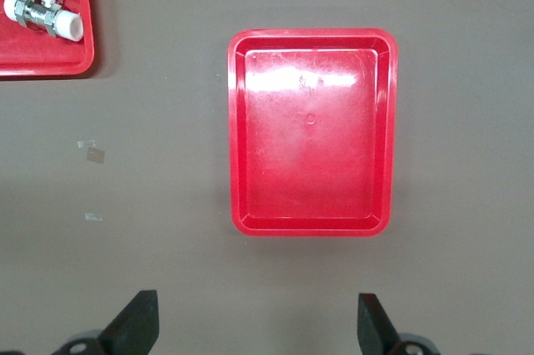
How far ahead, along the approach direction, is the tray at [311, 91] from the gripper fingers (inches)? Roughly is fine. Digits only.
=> 16
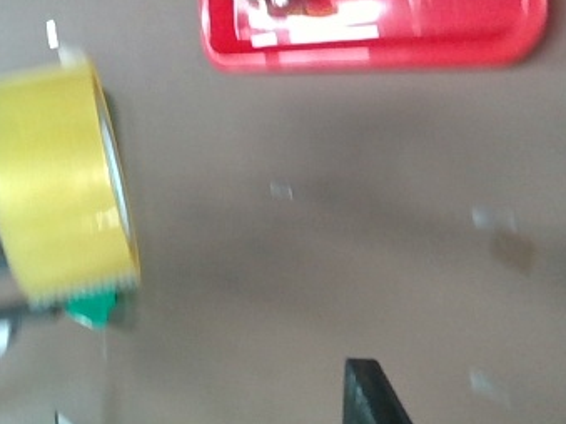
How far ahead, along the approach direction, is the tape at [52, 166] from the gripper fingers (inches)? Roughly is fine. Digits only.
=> 3
